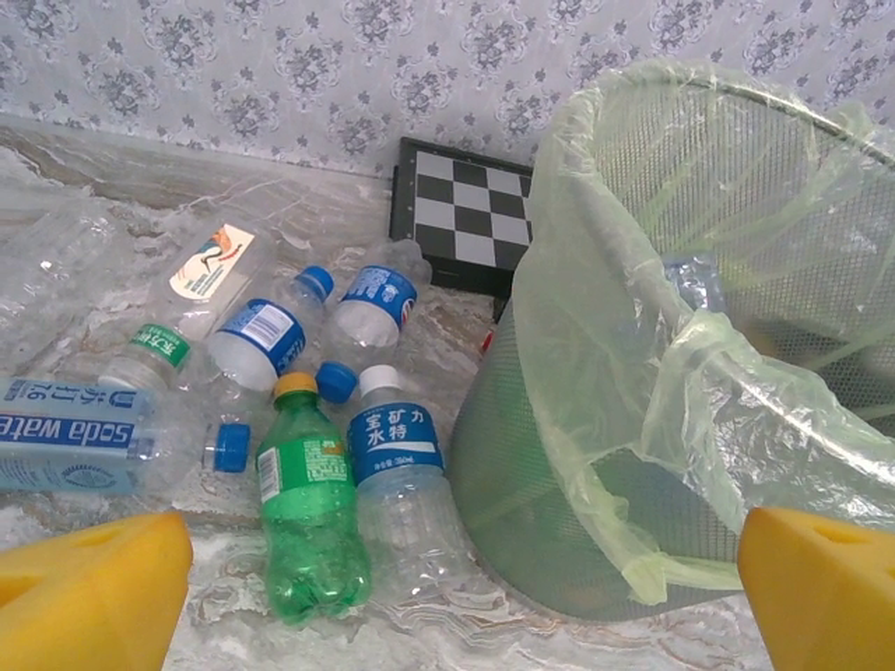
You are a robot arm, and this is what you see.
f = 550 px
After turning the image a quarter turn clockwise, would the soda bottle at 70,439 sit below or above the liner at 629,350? above
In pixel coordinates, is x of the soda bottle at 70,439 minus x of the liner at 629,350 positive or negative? negative
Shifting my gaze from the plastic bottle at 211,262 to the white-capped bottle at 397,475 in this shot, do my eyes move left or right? right
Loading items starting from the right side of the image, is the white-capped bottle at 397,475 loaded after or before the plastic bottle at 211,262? before
